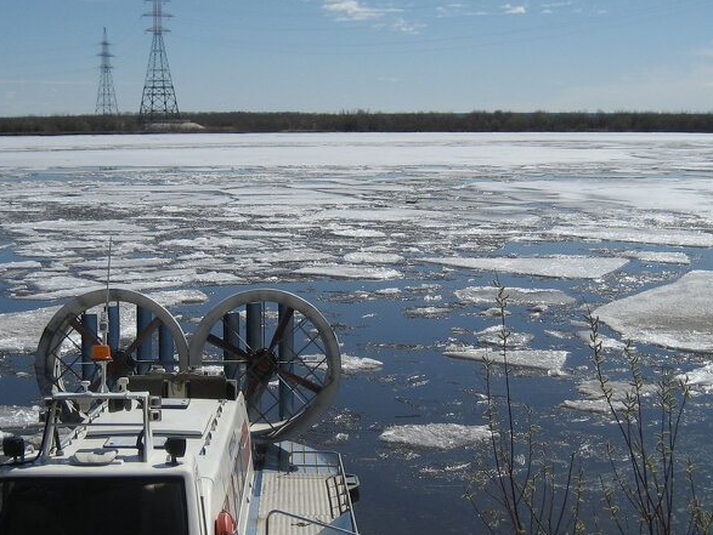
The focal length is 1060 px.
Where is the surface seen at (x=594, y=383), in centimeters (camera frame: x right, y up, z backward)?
(276, -135, -1230)

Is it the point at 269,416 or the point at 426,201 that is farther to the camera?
the point at 426,201

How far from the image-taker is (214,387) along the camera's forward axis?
7272 millimetres

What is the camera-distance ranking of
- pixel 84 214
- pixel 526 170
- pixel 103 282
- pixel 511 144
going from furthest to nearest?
pixel 511 144 > pixel 526 170 > pixel 84 214 > pixel 103 282

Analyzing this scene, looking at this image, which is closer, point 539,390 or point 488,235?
point 539,390

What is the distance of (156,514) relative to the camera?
485cm

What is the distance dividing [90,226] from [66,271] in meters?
5.83

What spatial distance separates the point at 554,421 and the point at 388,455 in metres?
1.89

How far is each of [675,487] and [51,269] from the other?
12.6 m

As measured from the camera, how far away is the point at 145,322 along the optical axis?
10.8 meters

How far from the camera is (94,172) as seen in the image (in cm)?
3865

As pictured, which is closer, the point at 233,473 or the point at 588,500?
the point at 233,473

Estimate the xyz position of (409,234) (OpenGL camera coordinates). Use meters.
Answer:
(1.19, 0.72, -23.82)

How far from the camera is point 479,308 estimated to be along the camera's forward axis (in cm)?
1644

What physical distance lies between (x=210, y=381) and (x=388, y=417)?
4.43 metres

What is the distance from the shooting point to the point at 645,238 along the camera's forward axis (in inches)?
908

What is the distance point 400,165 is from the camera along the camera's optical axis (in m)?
43.9

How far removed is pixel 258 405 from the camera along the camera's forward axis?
9.77 m

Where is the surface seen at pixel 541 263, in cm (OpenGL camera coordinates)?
(343, 6, -1988)

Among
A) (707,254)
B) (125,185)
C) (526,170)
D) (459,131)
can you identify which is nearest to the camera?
(707,254)

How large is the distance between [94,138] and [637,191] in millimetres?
42371

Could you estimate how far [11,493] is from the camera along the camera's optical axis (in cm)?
479

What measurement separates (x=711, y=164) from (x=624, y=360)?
3300cm
